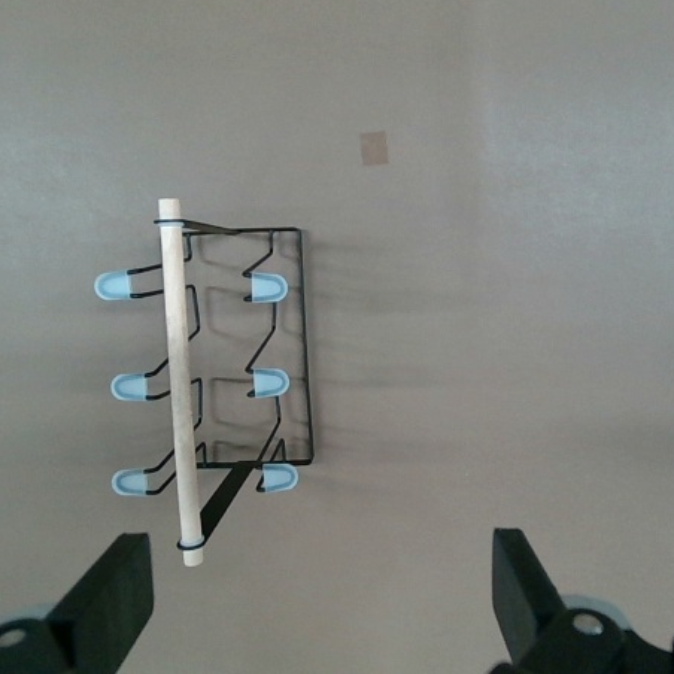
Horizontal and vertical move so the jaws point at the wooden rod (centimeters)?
Left: 10.6 cm, up: 0.8 cm
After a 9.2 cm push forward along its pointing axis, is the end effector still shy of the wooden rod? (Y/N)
Y
